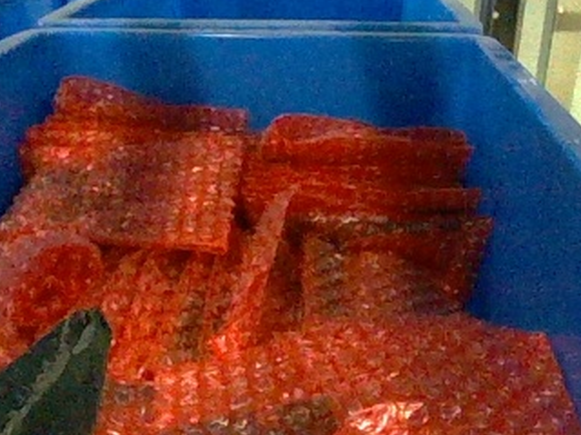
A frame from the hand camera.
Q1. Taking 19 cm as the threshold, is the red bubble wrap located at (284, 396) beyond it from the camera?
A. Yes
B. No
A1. A.

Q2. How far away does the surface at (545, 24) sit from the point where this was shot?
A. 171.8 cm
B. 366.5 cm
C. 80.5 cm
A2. C.

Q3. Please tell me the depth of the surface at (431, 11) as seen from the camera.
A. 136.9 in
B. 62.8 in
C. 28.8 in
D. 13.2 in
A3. C.

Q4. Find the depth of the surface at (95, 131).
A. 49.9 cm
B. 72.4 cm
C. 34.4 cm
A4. A.

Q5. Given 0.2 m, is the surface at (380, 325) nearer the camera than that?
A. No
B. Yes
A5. A.

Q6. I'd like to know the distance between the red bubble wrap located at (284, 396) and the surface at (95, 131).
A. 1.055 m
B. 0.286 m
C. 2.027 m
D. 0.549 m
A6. B.

